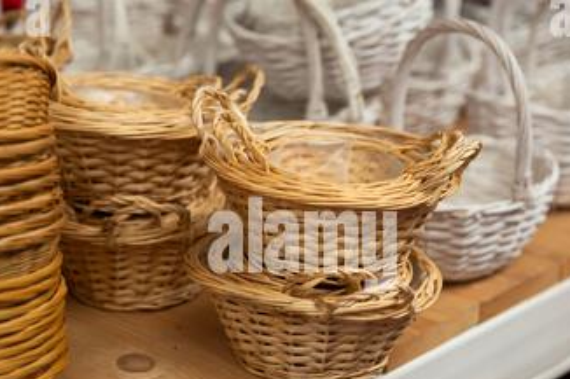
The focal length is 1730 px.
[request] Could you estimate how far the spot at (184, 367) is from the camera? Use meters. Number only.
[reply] 1.47
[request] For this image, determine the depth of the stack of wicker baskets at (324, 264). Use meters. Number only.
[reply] 1.38
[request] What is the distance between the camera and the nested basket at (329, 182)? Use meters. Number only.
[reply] 1.37
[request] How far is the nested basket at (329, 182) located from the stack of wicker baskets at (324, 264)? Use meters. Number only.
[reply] 0.07
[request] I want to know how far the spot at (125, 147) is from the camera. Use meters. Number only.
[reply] 1.45
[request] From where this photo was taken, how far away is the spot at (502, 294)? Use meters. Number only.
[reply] 1.63
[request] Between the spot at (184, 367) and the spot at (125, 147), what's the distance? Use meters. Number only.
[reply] 0.19
